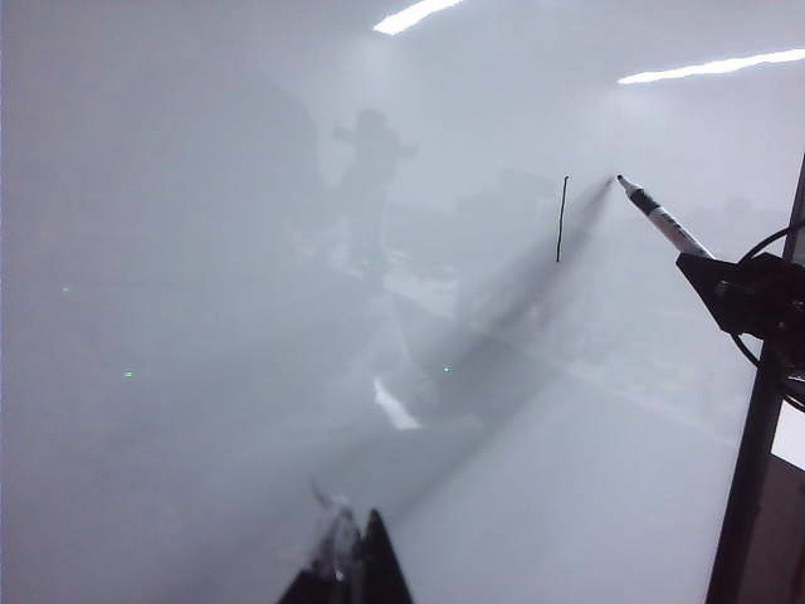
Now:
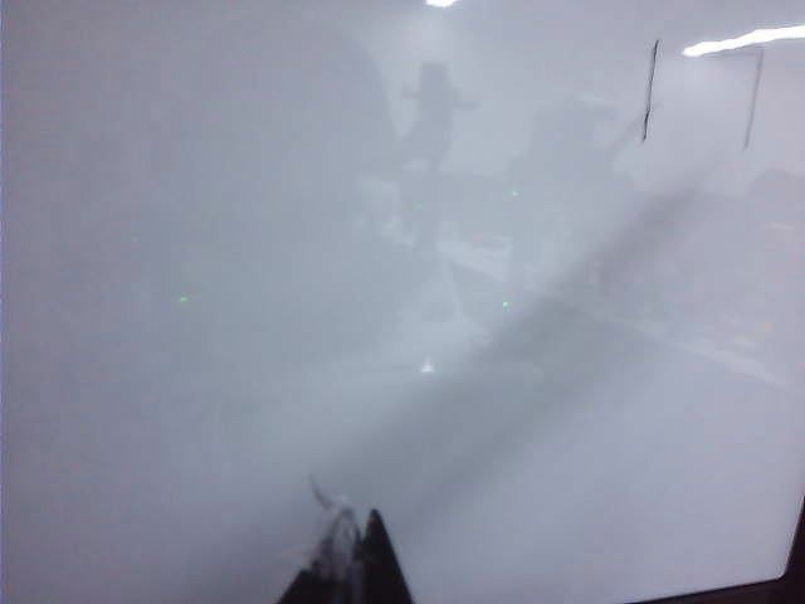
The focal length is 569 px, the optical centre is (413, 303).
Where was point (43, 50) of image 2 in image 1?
out of view
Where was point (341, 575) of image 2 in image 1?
on the gripper
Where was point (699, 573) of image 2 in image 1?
out of view
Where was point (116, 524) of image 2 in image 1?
out of view
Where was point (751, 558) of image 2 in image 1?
out of view
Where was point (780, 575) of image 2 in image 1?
out of view
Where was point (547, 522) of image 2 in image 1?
out of view
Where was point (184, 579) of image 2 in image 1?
out of view
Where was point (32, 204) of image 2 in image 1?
out of view
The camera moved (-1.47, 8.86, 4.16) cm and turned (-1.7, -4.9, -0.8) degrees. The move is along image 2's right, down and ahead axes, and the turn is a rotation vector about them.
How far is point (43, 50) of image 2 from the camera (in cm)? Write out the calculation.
Match in image 1: out of view, so can't triangulate
Depth by eye ≈ 32.6 cm
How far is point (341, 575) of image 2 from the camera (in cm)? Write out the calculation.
Match in image 1: it moves with the camera, so can't triangulate
Depth by eye ≈ 8.3 cm
